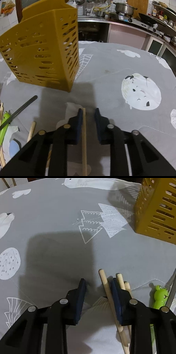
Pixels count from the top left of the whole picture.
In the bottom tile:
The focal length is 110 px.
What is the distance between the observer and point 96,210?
0.16m

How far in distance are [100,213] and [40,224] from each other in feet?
0.34

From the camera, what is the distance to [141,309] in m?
0.06

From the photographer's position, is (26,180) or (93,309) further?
(26,180)

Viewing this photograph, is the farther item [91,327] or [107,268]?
[107,268]

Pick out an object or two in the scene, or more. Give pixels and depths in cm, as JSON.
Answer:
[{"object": "grey printed tablecloth", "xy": [46, 214], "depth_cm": 16.6}, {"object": "green frog-handled utensil", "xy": [160, 297], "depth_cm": 10.0}]

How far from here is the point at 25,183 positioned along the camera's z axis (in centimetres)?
23.4

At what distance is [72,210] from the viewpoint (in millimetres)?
165

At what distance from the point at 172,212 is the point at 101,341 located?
17.8 centimetres

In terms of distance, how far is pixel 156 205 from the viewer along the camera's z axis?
3.63 inches

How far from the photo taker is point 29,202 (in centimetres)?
18.7

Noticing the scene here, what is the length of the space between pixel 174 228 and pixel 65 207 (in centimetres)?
18.5

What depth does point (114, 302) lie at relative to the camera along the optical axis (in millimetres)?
91

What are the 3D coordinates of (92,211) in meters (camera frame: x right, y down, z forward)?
(0.007, -0.090, 0.162)

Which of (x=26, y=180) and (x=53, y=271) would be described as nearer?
(x=53, y=271)

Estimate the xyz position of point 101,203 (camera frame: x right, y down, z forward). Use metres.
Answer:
(0.023, -0.114, 0.169)

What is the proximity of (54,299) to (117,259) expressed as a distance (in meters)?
0.09

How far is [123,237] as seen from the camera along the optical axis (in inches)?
5.63
